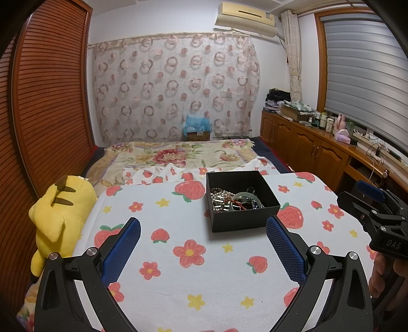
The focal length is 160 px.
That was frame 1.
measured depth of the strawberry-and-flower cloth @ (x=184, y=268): 21.8 cm
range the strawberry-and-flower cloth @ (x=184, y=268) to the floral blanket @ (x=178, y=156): 105.4 cm
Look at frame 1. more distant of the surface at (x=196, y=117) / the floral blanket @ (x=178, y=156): the surface at (x=196, y=117)
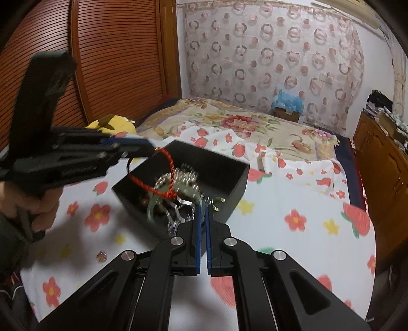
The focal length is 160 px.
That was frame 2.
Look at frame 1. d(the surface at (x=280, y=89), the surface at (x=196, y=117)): 138.5 cm
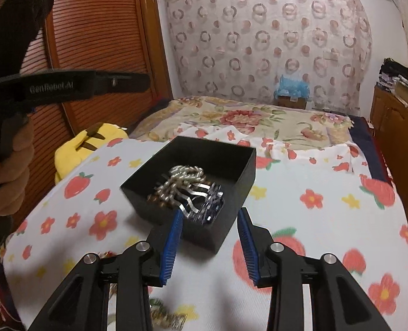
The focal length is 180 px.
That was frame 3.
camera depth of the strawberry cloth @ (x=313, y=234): 17.0 cm
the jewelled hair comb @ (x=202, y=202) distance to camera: 21.7 cm
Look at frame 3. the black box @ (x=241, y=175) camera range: 18.8 cm
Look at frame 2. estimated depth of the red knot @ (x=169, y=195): 19.5 cm
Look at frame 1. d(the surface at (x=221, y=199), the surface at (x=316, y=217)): 24.1 cm
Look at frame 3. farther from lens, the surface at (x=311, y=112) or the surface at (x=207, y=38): the surface at (x=207, y=38)
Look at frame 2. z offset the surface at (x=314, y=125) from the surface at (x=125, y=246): 133.6 cm
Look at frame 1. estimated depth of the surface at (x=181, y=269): 21.6 cm
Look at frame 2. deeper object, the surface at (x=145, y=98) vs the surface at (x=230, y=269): the surface at (x=145, y=98)
